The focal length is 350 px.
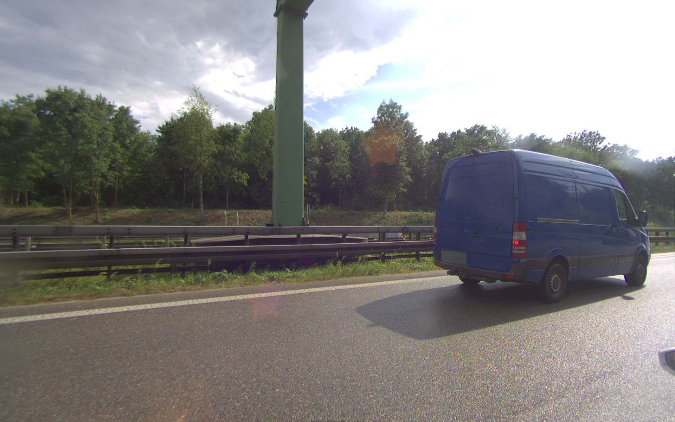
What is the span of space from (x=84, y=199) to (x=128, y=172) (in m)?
7.68

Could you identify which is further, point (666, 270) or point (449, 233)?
point (666, 270)

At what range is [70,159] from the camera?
40.1 meters

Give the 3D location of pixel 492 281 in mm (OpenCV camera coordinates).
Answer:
(2405, 1029, 5460)

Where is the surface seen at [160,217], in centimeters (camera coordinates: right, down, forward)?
(-2396, 44, 4617)

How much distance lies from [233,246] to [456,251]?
4.60m

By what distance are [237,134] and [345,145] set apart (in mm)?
18271

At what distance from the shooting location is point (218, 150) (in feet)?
176

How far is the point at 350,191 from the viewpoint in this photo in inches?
2674

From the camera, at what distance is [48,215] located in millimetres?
44016

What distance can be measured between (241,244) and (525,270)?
5.58m

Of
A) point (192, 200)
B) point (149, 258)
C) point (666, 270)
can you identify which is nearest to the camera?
point (149, 258)

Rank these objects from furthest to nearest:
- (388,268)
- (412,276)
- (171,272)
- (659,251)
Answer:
(659,251)
(388,268)
(412,276)
(171,272)

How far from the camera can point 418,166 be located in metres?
70.5

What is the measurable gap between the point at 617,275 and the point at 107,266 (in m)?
10.8

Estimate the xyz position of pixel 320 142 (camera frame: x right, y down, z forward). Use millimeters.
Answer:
(-3790, -12896, 65220)

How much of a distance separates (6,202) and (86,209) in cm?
1119

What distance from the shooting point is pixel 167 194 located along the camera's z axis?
5846 centimetres

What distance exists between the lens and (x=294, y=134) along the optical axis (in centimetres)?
930

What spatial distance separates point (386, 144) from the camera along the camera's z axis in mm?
46997

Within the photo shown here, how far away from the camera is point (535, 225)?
590cm

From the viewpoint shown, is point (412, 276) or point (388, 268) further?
point (388, 268)

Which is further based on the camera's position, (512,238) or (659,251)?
(659,251)
